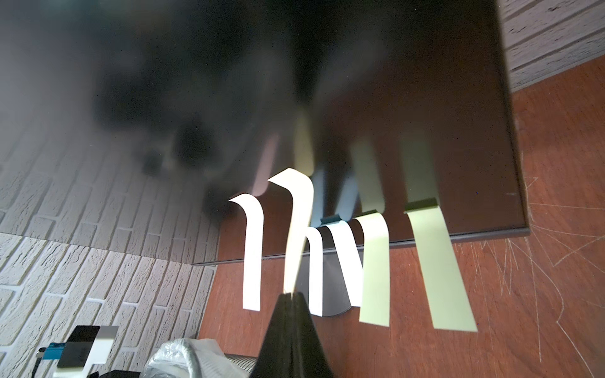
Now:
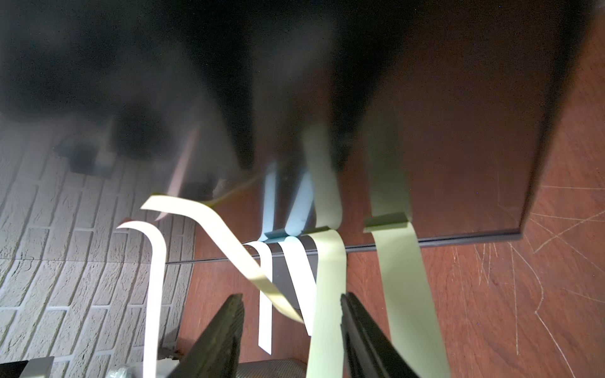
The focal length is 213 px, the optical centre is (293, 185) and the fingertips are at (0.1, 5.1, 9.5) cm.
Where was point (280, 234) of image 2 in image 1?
[332, 219]
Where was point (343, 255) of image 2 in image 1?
[387, 235]
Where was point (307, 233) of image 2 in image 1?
[355, 217]
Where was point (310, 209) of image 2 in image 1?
[356, 199]
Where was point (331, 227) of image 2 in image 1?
[377, 210]
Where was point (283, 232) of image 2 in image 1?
[336, 217]
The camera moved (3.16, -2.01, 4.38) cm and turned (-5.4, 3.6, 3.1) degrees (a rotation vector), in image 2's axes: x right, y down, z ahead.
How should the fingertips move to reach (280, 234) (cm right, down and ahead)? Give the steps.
Match in image 1: (332, 219)
Lens distortion: small
With the camera's turn undone = (332, 219) rotated by (5.4, -3.6, -3.1) degrees = (319, 197)
Disparity in x = 319 − 280 = 39 px
Pixels from centre = 319 − 293 = 26 px
Depth = (focal length × move right − pixels from centre × move ahead) / disparity = (213 × 3.16 − 26 × 4.38) / 39 = (673.08 − 113.88) / 39 = 559.2 / 39 = 14.3 cm
Right of the camera ≈ -0.9 cm
Down from the camera ≈ 3.1 cm
Offset = (right, down, depth) − fingertips = (-0.9, 3.1, 14.3) − (0.1, 5.1, 9.5) = (-1.0, -2.0, 4.8) cm
Between the fingers? no
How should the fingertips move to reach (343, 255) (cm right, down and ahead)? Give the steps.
Match in image 1: (387, 235)
Lens distortion: small
With the camera's turn undone = (387, 235) rotated by (5.4, -3.6, -3.1) degrees = (372, 209)
Disparity in y = 209 − 255 = -46 px
Pixels from centre = 209 − 185 = 24 px
Depth = (focal length × move down − pixels from centre × move ahead) / disparity = (213 × (-2.01) − 24 × 4.38) / (-46) = (-428.13 − 105.12) / (-46) = -533.25 / (-46) = 11.6 cm
Right of the camera ≈ 2.7 cm
Down from the camera ≈ 3.6 cm
Offset = (right, down, depth) − fingertips = (2.7, 3.6, 11.6) − (0.1, 5.1, 9.5) = (2.6, -1.5, 2.1) cm
Between the fingers? no
